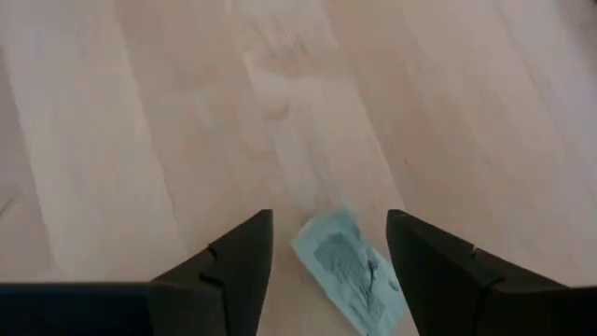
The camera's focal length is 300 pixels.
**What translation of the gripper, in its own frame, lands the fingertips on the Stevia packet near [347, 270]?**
right by 0.9cm, down by 2.7cm and forward by 0.7cm

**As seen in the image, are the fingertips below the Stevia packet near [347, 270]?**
no

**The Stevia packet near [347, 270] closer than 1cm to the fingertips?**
no

